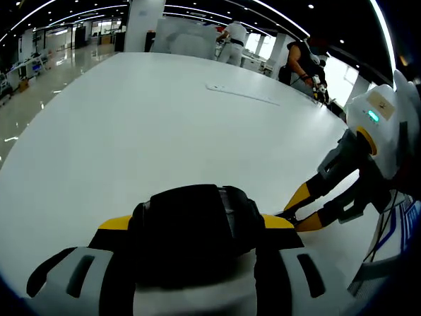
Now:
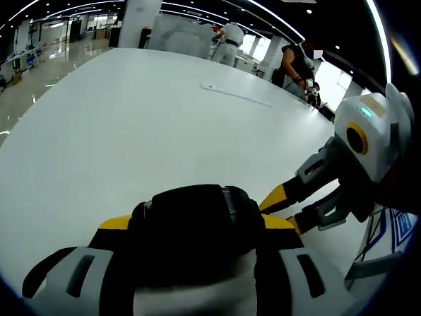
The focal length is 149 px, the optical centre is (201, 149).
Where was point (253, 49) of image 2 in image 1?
[259, 48]
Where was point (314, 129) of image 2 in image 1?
[324, 126]
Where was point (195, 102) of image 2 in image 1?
[201, 104]
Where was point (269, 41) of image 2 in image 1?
[274, 39]
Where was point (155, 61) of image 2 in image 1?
[161, 64]
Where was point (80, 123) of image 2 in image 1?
[86, 128]
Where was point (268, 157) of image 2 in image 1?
[277, 156]
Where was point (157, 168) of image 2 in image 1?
[162, 171]
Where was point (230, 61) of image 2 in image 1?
[237, 60]
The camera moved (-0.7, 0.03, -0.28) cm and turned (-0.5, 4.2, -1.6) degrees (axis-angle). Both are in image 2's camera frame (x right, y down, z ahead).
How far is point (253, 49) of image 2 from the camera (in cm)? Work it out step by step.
Match in image 1: (259, 48)
Lens distortion: too large to triangulate
Depth ~ 515.5 cm
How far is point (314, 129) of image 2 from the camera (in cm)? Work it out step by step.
Match in image 1: (324, 126)
Lens distortion: too large to triangulate
Depth ~ 61.1 cm
